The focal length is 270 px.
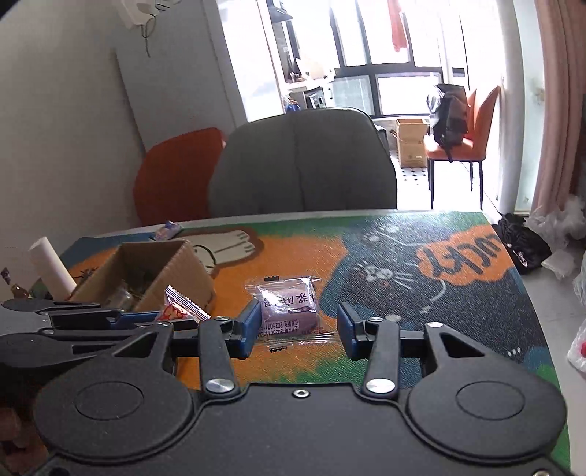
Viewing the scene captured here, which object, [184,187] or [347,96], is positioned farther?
[347,96]

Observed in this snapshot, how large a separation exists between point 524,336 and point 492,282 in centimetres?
9.2

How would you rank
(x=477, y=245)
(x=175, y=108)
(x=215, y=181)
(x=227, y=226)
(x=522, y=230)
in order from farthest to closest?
(x=522, y=230), (x=175, y=108), (x=215, y=181), (x=227, y=226), (x=477, y=245)

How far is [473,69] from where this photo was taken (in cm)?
150.3

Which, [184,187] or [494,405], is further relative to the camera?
[184,187]

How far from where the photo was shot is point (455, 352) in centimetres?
7.5

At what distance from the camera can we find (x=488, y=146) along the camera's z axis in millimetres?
1548

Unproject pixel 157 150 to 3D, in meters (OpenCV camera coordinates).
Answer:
(-0.572, -0.367, 0.940)

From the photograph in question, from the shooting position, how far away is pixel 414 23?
2.015 m

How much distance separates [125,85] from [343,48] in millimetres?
2447

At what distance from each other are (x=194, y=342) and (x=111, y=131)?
3.921ft

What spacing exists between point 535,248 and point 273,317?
5.614 feet

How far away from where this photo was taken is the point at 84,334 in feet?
0.345

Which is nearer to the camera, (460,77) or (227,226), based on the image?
(227,226)

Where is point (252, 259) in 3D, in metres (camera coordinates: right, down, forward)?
(-0.078, 0.027, 0.438)

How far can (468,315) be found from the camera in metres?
0.264

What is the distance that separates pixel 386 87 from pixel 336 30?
2.807 feet

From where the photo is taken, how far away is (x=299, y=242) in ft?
1.486

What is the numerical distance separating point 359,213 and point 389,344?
426 millimetres

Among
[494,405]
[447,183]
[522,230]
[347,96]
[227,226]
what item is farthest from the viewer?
[347,96]

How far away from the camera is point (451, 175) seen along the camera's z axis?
207.3 centimetres

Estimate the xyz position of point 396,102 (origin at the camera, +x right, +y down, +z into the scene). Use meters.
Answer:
(1.070, -1.576, 2.657)

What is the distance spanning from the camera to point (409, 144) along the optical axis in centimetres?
226.3
